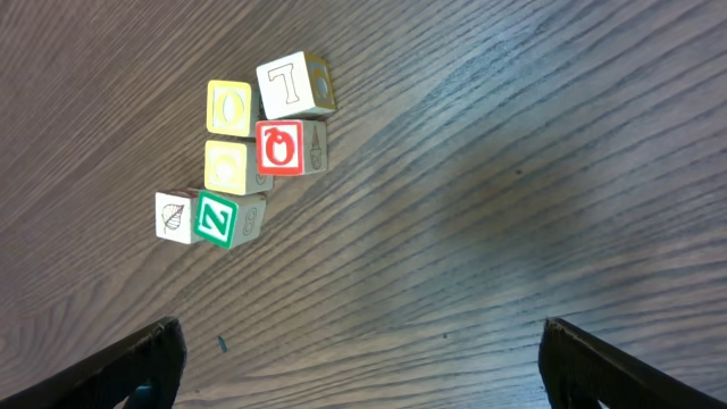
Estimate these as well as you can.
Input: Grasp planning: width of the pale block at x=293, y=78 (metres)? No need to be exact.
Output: 0.04 m
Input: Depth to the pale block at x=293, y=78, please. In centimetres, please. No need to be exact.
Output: 19 cm
